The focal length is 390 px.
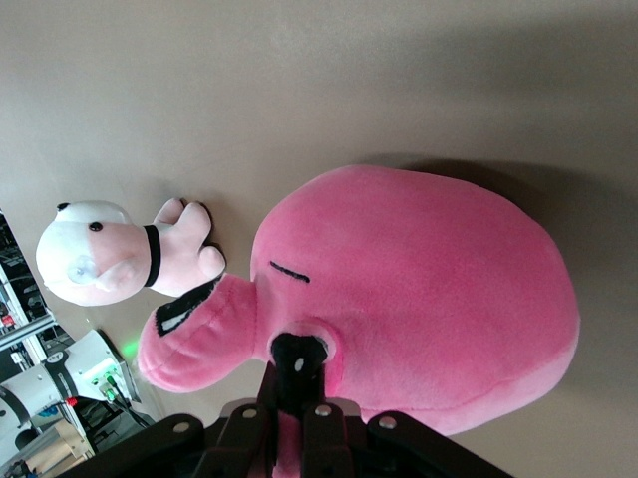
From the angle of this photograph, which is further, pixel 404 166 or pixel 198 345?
pixel 404 166

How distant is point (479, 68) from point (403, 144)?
0.068 m

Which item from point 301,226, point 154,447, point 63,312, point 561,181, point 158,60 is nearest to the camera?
point 154,447

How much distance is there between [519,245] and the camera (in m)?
0.186

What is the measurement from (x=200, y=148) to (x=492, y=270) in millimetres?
349

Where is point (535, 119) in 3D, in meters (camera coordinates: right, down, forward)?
(0.118, -0.067, 0.211)

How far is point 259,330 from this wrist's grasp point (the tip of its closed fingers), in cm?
2.9

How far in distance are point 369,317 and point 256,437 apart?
0.244 feet

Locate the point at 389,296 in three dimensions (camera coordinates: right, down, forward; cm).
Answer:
(2.9, 2.4, 16.7)

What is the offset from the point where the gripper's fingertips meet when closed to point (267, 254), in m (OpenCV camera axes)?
(-0.015, -0.053, 0.021)

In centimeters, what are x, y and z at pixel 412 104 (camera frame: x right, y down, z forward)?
(6.0, -9.0, 25.3)

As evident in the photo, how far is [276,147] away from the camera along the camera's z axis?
34.9 centimetres

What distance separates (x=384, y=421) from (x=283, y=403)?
0.036m

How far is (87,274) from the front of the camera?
0.373 meters

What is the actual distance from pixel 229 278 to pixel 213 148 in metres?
0.264

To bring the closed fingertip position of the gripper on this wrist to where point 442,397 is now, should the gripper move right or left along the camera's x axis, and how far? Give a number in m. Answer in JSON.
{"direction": "right", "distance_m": 0.061}

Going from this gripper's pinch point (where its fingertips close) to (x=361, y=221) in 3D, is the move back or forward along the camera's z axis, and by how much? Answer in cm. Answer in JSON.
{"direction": "forward", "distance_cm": 2.2}

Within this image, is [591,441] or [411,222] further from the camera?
[591,441]

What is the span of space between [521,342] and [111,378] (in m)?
1.157

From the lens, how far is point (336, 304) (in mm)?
167

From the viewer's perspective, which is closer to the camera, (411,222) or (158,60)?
(411,222)

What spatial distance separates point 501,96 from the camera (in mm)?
217

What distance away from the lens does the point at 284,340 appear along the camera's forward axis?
0.145 meters

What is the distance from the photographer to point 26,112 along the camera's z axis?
77.2 cm

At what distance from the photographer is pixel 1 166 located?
3.660 ft

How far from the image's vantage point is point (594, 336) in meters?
0.236

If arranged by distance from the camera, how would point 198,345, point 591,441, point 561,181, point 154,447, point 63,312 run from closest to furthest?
point 154,447, point 198,345, point 561,181, point 591,441, point 63,312
